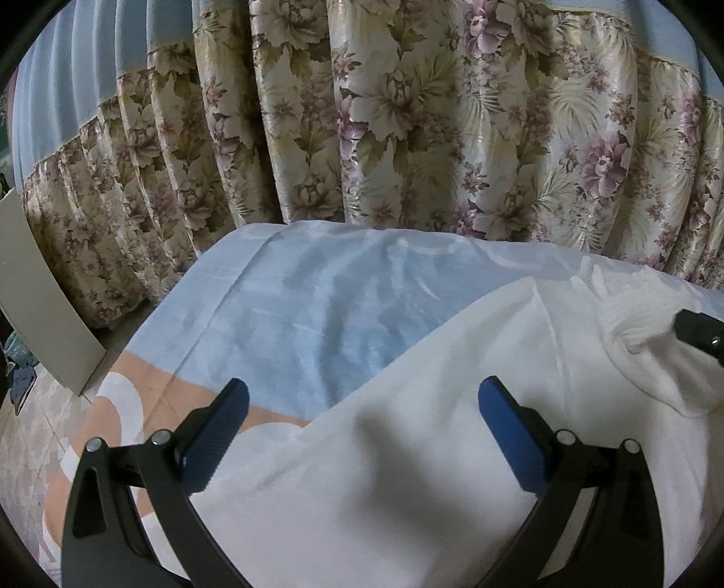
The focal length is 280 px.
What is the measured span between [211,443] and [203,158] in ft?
2.21

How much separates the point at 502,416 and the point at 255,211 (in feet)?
1.84

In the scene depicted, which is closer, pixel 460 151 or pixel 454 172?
pixel 460 151

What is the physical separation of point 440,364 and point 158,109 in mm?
702

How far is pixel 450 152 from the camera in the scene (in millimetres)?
465

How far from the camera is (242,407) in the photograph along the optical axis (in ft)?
0.33

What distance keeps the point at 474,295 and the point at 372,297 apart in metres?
0.09

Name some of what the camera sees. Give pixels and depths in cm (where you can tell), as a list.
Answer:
- light blue sheet [317,317]: 22.1 cm
- flowered curtain [407,113]: 40.5 cm
- grey board [41,294]
- white knit sweater [407,452]: 13.8 cm

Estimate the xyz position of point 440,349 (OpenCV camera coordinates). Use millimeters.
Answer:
(53, 35, 180)

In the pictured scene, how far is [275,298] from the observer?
0.24m

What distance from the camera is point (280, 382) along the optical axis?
179 millimetres

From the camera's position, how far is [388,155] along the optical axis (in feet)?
1.34

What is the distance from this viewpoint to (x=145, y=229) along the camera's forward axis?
72.4 cm

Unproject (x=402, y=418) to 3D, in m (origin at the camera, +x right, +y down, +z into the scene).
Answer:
(0.024, 0.072, 0.153)

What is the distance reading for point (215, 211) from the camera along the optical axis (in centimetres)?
61.0

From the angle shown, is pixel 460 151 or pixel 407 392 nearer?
pixel 407 392

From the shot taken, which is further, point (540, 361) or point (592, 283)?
point (592, 283)

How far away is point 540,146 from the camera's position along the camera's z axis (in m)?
0.40
